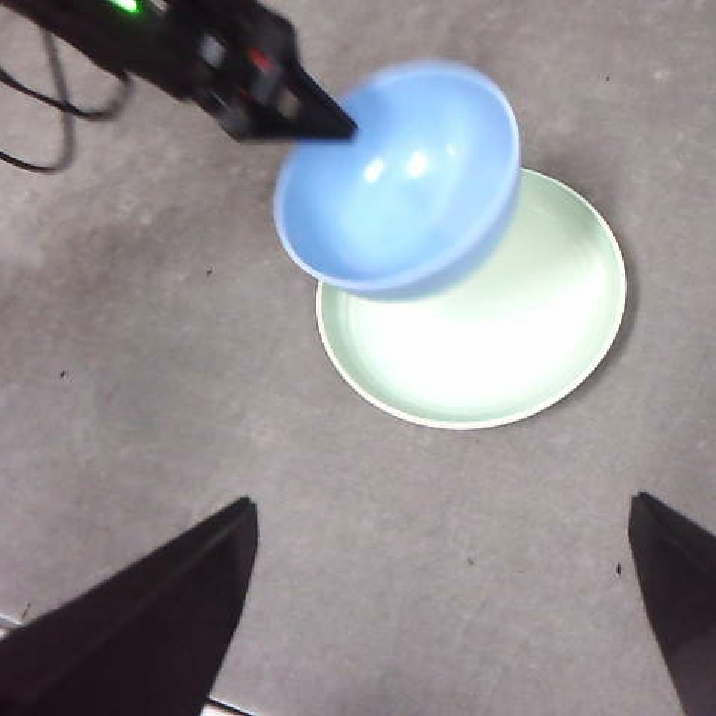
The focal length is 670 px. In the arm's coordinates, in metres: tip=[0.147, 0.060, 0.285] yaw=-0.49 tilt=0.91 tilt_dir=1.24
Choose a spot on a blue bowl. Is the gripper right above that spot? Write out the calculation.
Blue bowl: pixel (393, 212)
Spot straight below the gripper: (537, 665)
Gap right in the picture ≈ -0.069 m
Gap up in the picture ≈ 0.248 m
Picture right, in the arm's axes = (cos(yaw), sin(yaw)) = (cos(-0.49), sin(-0.49)) = (0.882, -0.471)
Picture up, in the arm's axes = (-sin(yaw), cos(yaw)) = (0.471, 0.882)
Move = gap right * picture right + gap up * picture up = -0.069 * (0.882, -0.471) + 0.248 * (0.471, 0.882) = (0.056, 0.251) m
Goal = tip + move = (0.147, 0.060) + (0.056, 0.251) = (0.203, 0.311) m
Length of the move = sqrt(0.056^2 + 0.251^2) = 0.257 m
Lined up (within 0.02 m)? 0.257 >= 0.02, so no
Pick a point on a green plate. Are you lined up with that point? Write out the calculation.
Green plate: pixel (482, 354)
Spot straight below the gripper: (537, 665)
Gap right in the picture ≈ -0.023 m
Gap up in the picture ≈ 0.181 m
Picture right, in the arm's axes = (cos(yaw), sin(yaw)) = (cos(-0.49), sin(-0.49)) = (0.882, -0.471)
Picture up, in the arm's axes = (-sin(yaw), cos(yaw)) = (0.471, 0.882)
Move = gap right * picture right + gap up * picture up = -0.023 * (0.882, -0.471) + 0.181 * (0.471, 0.882) = (0.065, 0.170) m
Goal = tip + move = (0.147, 0.060) + (0.065, 0.170) = (0.212, 0.230) m
Length of the move = sqrt(0.065^2 + 0.170^2) = 0.182 m
Lined up (within 0.02 m)? 0.182 >= 0.02, so no
